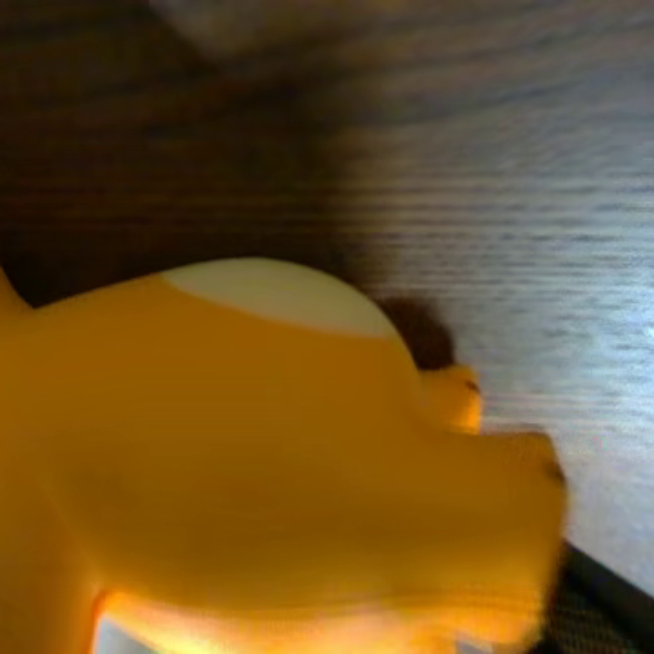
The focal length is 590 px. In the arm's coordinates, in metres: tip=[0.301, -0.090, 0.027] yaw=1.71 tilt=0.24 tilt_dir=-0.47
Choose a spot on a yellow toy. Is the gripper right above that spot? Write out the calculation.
Yellow toy: at (169, 453)
Where the gripper would land: (290, 380)
Error right in the picture ≈ -0.010 m
Error up in the picture ≈ 0.030 m, after correcting for the viewing angle (in raw pixels, the point is below the landing spot)
Picture right, in the arm's axes = (cos(yaw), sin(yaw)) = (cos(1.71), sin(1.71)) = (-0.139, 0.990)
Picture up, in the arm's axes = (-sin(yaw), cos(yaw)) = (-0.990, -0.139)
Move = error right * picture right + error up * picture up = -0.010 * (-0.139, 0.990) + 0.030 * (-0.990, -0.139) = (-0.028, -0.014) m
Goal = tip + move = (0.301, -0.090) + (-0.028, -0.014) = (0.273, -0.104) m
Distance to move = sqrt((-0.028)^2 + (-0.014)^2) = 0.031 m
Lined up (within 0.02 m)? 0.031 >= 0.02, so no
